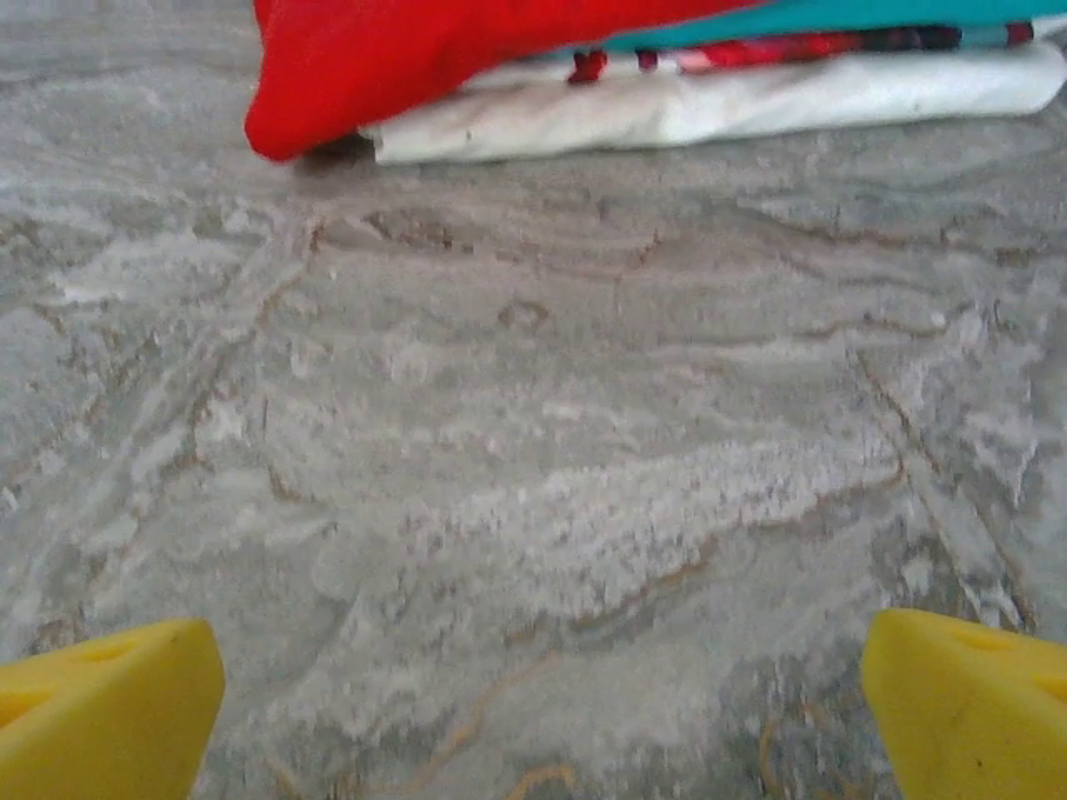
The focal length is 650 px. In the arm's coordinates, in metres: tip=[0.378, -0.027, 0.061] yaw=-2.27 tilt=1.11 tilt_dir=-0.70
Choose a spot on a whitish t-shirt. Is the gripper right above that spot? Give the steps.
Whitish t-shirt: at (717, 104)
Where the gripper would land: (541, 718)
Offset right in the image ≈ 0.066 m
Offset up in the image ≈ 0.198 m
Image right, in the arm's axes = (cos(yaw), sin(yaw)) = (cos(-2.27), sin(-2.27)) = (-0.644, -0.765)
Image up, in the arm's axes = (-sin(yaw), cos(yaw)) = (0.765, -0.644)
Move = offset right * image right + offset up * image up = 0.066 * (-0.644, -0.765) + 0.198 * (0.765, -0.644) = (0.109, -0.178) m
New position = tip + move = (0.378, -0.027) + (0.109, -0.178) = (0.487, -0.205) m
Length of the move = sqrt(0.109^2 + (-0.178)^2) = 0.209 m
Lined up (within 0.02 m)? 0.209 >= 0.02, so no
